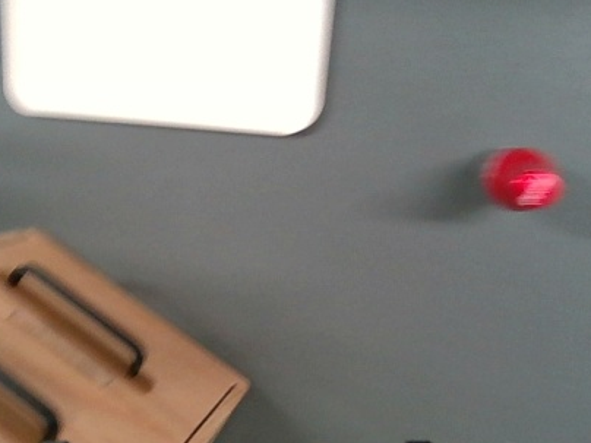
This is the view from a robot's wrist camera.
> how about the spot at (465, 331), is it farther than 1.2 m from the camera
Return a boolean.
False
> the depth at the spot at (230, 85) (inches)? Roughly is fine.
Somewhere near 25 in.
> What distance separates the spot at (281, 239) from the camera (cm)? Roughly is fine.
I'd say 64 cm.
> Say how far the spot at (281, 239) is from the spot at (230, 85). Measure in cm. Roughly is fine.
Straight line: 18 cm.
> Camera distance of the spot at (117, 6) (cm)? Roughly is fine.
The spot at (117, 6) sits about 63 cm away.
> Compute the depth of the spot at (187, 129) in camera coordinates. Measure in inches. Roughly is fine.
Somewhere near 25 in.
